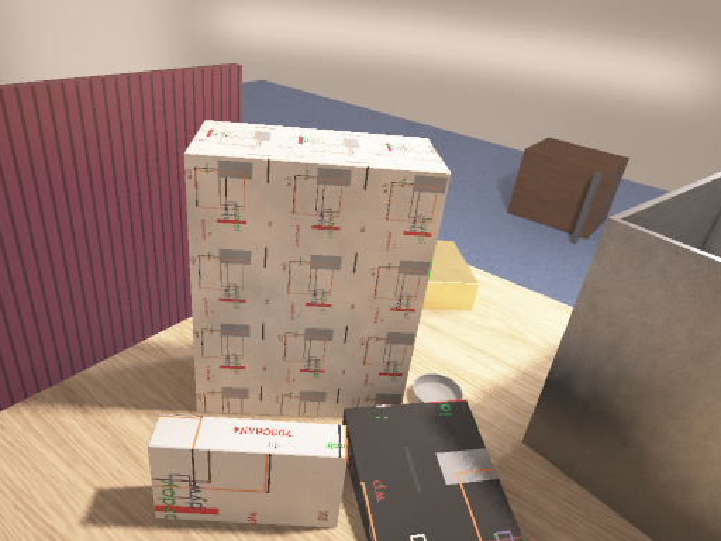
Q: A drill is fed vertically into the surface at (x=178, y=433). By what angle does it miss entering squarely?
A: 0 degrees
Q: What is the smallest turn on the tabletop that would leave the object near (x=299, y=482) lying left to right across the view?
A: 3 degrees
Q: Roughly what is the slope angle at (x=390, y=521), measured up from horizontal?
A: 12 degrees
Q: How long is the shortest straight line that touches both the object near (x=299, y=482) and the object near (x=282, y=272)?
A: 8.3 cm
